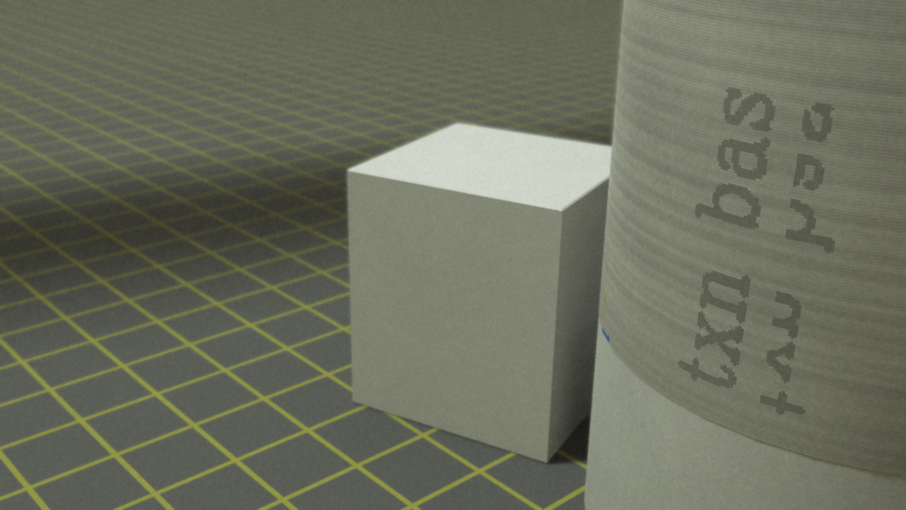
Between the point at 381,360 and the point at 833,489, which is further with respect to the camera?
the point at 381,360

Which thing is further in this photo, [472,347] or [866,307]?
[472,347]

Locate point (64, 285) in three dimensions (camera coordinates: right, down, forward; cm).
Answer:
(-11.2, 0.9, 27.9)

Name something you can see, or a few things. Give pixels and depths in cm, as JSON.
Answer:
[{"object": "block", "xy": [479, 283], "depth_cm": 19.3}]

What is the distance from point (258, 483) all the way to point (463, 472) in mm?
41

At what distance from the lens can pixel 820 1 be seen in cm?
11.4

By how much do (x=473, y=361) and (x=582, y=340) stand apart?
24 mm

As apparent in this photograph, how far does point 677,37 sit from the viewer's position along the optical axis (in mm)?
132

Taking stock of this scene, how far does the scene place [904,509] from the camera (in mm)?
130

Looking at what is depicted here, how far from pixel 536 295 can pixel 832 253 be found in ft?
0.24

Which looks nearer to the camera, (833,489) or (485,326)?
(833,489)

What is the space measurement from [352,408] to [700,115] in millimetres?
118

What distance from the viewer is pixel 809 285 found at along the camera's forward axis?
0.12 m

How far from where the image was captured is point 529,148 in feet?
0.71

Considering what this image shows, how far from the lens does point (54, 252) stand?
0.30 m

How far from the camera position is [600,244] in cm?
20.2

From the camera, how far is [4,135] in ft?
1.41

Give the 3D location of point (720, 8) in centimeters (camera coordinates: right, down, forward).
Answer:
(3.4, -3.1, 12.4)
